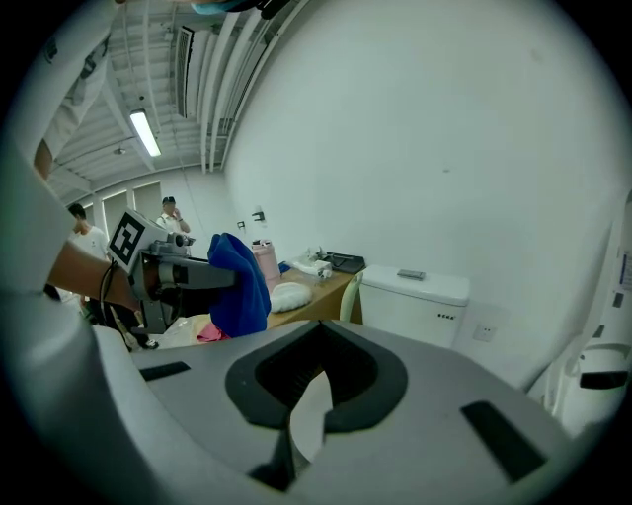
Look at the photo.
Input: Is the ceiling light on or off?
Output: on
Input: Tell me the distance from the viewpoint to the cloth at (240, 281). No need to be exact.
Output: 18 cm.
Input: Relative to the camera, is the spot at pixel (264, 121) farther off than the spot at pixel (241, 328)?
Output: Yep.
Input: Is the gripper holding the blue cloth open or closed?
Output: closed on the cloth
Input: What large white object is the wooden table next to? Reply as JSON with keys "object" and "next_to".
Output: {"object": "wooden table", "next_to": "white toilet tank"}
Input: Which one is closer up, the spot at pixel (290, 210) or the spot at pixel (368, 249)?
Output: The spot at pixel (368, 249).
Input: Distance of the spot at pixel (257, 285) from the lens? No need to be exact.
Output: 19 cm.
